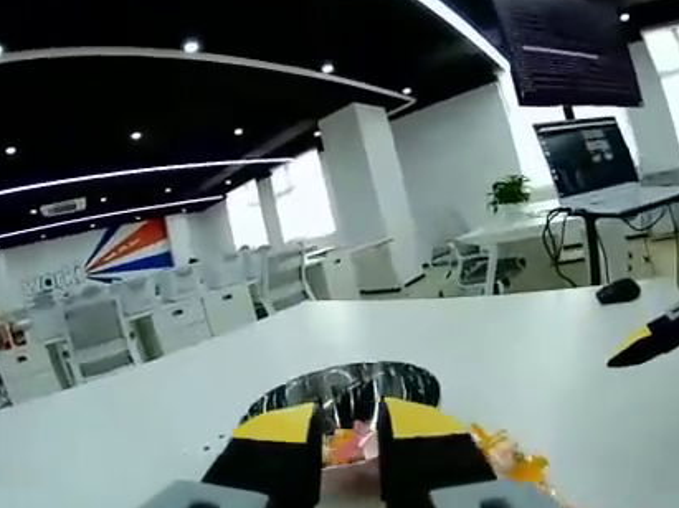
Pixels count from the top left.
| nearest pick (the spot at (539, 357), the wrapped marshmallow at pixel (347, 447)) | The wrapped marshmallow at pixel (347, 447). |
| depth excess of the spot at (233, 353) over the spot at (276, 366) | 6 inches. |
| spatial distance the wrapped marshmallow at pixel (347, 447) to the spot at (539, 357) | 13 inches. |
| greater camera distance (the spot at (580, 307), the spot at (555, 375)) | The spot at (580, 307). |
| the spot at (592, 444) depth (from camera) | 9 inches. |
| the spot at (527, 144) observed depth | 160 inches. |
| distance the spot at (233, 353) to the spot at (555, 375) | 29 inches. |
